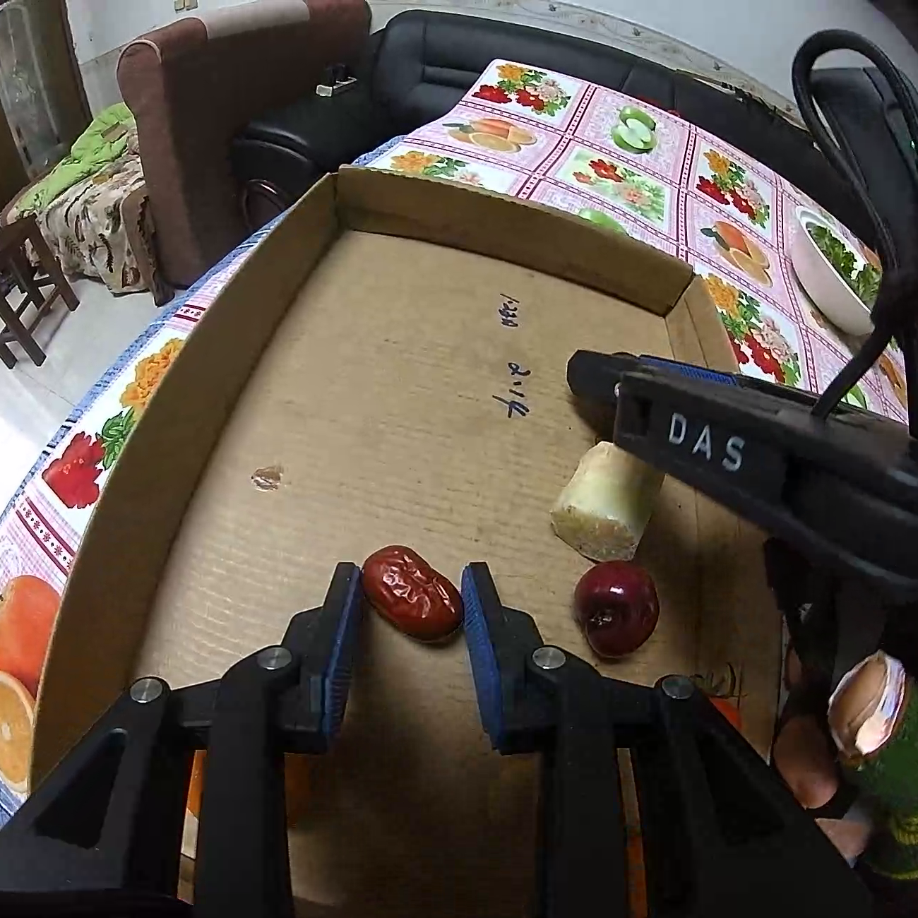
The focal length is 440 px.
**Question:** For the wrinkled red date and the cardboard tray, whose distance to the camera is larger? Answer in a sentence.
**Answer:** I think the cardboard tray.

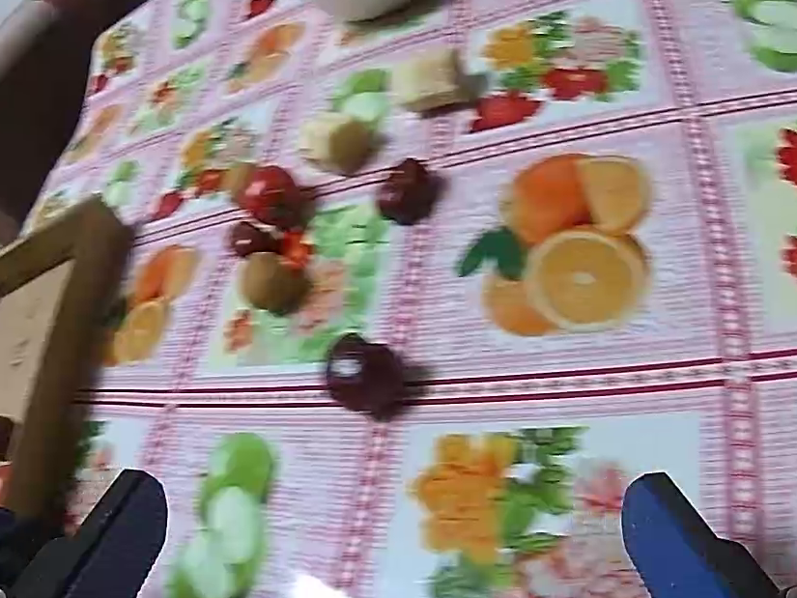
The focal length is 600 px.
**Question:** For the tray and the dark red fruit, whose distance to the camera is larger? Answer in a sentence.
**Answer:** I think the tray.

